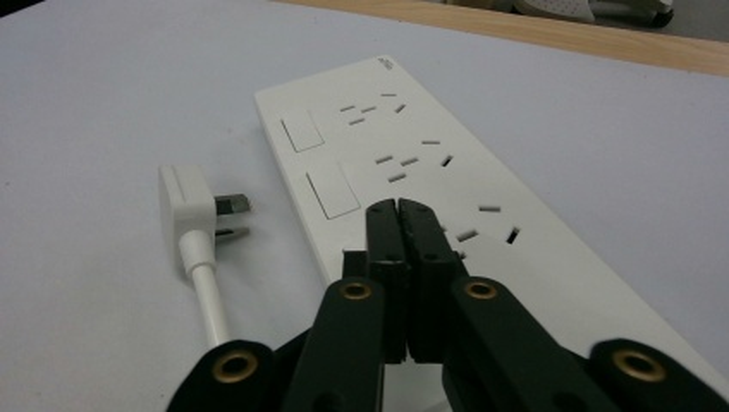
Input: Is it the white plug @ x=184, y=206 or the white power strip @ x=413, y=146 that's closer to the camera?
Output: the white plug
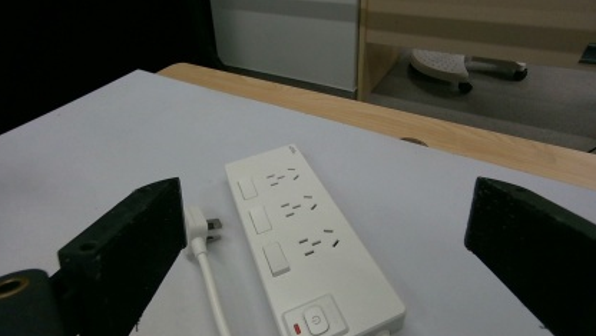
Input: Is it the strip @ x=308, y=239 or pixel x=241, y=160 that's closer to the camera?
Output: the strip @ x=308, y=239
